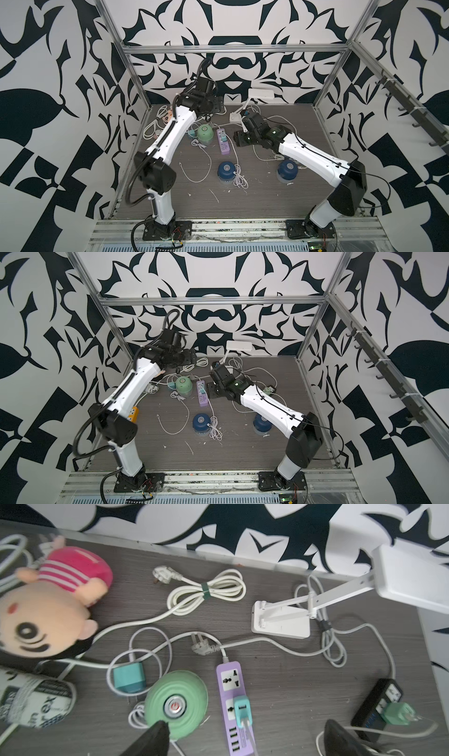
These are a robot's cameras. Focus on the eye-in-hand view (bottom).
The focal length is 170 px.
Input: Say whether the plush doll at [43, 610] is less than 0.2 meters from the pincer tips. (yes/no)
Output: No
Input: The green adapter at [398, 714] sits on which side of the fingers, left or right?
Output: Right
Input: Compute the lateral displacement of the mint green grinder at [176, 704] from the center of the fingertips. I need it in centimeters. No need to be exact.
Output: 9 centimeters left
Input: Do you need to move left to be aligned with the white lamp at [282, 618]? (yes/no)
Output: No
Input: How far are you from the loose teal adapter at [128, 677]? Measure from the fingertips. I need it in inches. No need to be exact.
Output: 11 inches
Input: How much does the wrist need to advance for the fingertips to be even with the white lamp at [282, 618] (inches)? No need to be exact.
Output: 11 inches
